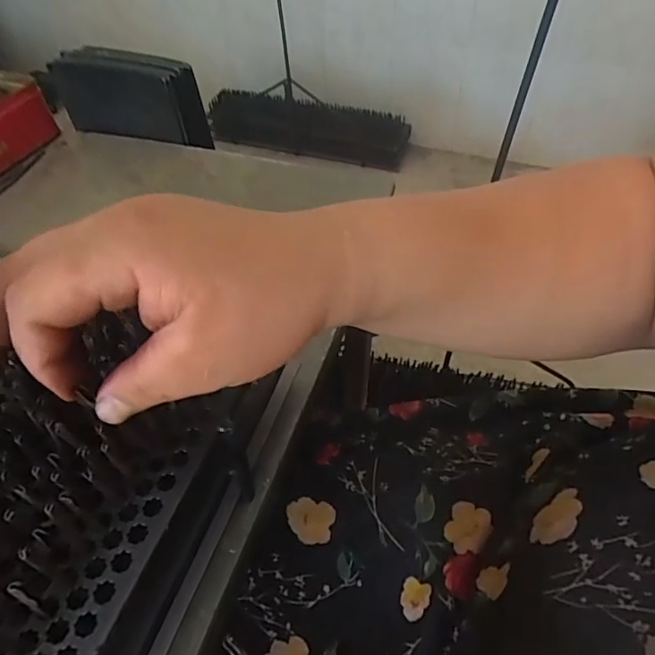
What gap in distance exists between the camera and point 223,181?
52.4 centimetres

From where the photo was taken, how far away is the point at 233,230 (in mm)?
177

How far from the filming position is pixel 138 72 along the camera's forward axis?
51.4 centimetres

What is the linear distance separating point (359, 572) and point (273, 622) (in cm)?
7.2

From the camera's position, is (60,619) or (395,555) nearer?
(60,619)

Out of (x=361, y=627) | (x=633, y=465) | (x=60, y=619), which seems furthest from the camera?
(x=361, y=627)

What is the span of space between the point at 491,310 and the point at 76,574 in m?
0.217

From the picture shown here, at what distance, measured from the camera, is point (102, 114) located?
0.569 meters

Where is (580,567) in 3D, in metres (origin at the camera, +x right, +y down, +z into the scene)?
(0.119, 0.113, 0.247)

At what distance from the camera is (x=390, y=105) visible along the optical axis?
160.3 cm

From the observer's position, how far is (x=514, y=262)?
0.849ft

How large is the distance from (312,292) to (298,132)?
132.8 cm

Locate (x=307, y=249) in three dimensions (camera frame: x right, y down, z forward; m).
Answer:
(-0.007, -0.028, 0.185)

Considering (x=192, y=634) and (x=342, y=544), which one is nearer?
(x=192, y=634)

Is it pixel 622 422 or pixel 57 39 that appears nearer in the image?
pixel 622 422

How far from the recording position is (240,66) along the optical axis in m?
1.504

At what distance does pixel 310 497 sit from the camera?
0.397 metres

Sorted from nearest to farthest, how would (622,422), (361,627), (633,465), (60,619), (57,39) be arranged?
(60,619), (633,465), (361,627), (622,422), (57,39)

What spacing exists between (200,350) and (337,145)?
1338 mm

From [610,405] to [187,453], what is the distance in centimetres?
33.6

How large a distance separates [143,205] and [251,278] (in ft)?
0.145

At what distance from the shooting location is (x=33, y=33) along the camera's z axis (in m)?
1.569

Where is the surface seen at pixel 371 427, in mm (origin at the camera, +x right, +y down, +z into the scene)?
(36, 82, 430)
